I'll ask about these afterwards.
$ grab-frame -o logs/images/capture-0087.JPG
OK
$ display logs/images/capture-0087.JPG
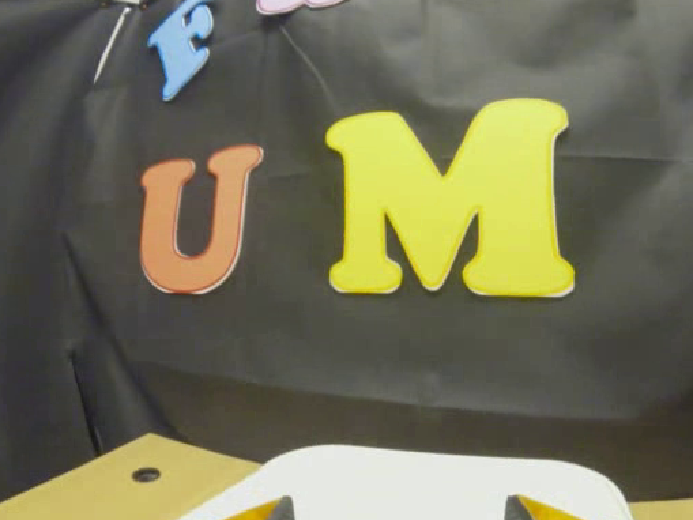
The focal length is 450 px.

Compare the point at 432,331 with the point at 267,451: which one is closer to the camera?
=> the point at 432,331
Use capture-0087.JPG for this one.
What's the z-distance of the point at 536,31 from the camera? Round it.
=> approx. 0.51 metres
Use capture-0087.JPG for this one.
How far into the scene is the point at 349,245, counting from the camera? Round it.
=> approx. 0.63 metres
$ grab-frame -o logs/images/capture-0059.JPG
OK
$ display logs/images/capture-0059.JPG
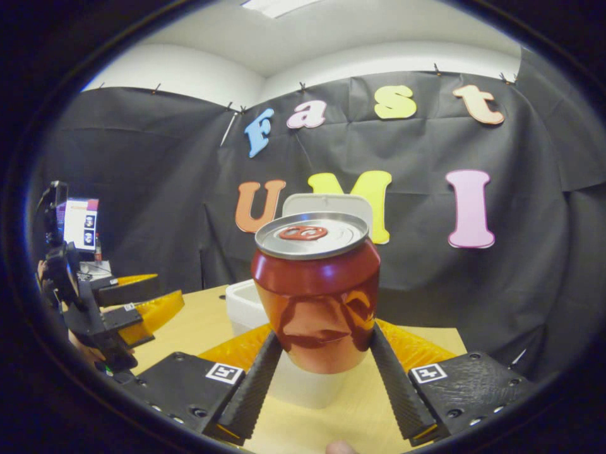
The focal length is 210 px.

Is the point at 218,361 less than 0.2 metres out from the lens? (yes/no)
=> yes
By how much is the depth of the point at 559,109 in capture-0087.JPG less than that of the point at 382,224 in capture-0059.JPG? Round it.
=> 0.17 metres
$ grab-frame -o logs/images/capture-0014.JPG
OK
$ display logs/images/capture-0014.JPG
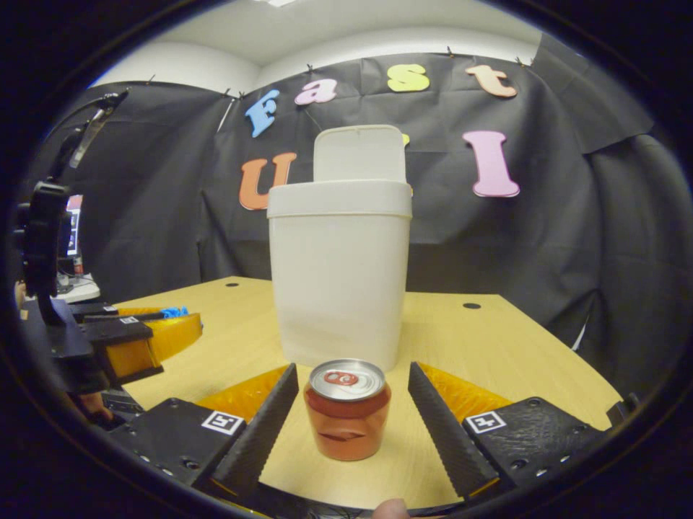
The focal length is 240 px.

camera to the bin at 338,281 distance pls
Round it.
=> approx. 0.29 metres
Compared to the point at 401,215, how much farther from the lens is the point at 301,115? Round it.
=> approx. 0.60 metres
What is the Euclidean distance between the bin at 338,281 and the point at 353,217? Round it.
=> approx. 0.09 metres
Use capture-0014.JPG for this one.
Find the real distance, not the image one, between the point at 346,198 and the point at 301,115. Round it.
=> approx. 0.95 metres
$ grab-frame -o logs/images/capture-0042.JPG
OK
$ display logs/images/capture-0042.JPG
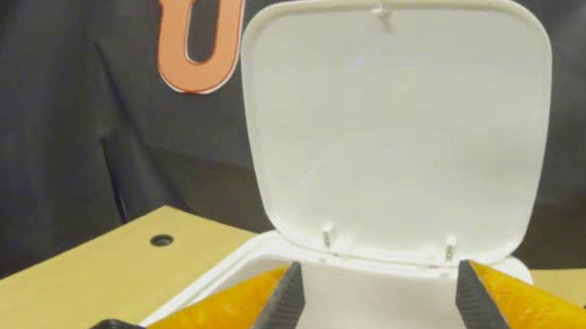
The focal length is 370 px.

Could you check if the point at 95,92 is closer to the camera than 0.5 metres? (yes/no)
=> no
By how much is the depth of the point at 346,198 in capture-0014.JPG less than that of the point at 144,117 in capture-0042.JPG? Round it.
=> 0.61 metres
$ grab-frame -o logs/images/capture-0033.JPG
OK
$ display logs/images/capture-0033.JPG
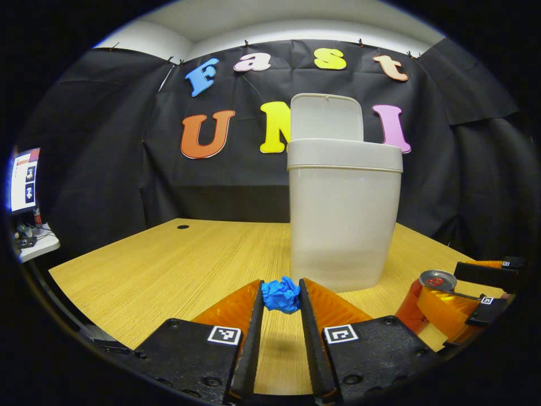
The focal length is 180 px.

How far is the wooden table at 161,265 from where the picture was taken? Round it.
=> approx. 0.37 metres
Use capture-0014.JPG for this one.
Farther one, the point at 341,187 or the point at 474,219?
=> the point at 474,219
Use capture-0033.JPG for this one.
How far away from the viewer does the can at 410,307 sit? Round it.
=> approx. 0.12 metres
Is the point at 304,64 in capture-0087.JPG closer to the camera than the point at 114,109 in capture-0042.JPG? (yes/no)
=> yes
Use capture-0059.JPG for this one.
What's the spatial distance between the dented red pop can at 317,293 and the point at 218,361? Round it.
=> approx. 0.07 metres
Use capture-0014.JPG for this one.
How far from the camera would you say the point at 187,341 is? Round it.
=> approx. 0.15 metres
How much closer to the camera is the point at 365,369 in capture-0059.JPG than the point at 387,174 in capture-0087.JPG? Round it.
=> 0.21 metres
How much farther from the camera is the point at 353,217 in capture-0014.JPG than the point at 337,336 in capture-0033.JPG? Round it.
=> 0.22 metres
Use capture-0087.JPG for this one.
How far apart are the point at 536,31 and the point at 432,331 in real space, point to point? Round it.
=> approx. 0.52 metres
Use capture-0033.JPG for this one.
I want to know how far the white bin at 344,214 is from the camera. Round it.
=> approx. 0.25 metres
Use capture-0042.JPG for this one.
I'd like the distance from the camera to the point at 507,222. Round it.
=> approx. 0.19 metres
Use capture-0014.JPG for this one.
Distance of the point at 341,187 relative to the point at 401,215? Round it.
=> approx. 0.08 metres
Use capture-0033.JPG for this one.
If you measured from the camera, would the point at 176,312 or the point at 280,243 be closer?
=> the point at 176,312
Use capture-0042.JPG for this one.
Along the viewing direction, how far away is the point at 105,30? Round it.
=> approx. 0.88 metres
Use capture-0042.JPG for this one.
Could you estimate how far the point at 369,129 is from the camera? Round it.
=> approx. 0.21 metres
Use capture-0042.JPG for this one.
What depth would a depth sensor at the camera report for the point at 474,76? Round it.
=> approx. 0.17 metres
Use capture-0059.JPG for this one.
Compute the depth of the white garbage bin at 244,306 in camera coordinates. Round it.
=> approx. 0.25 metres
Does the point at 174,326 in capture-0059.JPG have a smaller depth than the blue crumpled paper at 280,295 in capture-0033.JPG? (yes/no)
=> no
